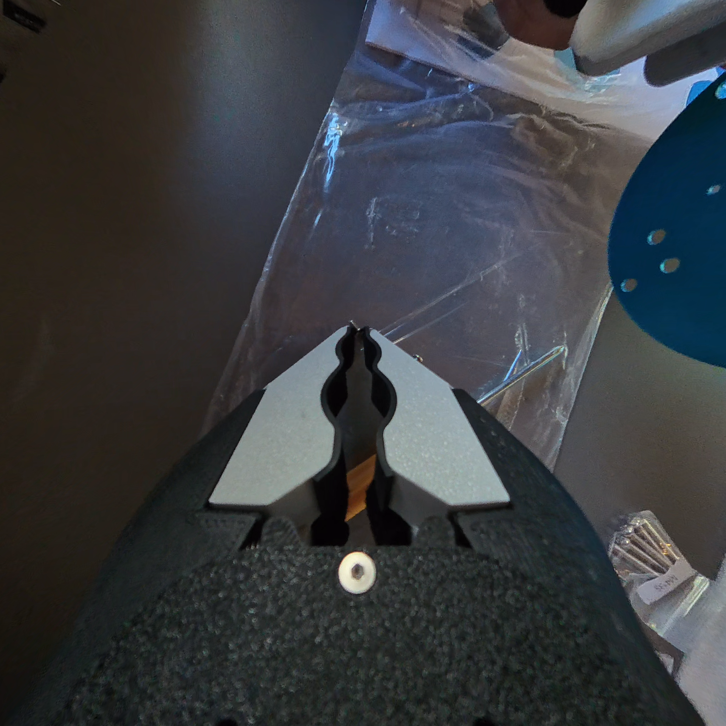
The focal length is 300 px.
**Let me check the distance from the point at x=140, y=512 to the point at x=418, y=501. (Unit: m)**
around 0.058 metres

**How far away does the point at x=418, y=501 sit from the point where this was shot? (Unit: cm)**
around 6.7 centimetres

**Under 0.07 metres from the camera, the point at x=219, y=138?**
no

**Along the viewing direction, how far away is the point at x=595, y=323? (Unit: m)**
around 0.166 metres

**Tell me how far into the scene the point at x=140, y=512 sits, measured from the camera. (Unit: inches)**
around 2.4 inches

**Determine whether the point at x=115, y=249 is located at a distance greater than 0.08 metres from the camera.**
yes

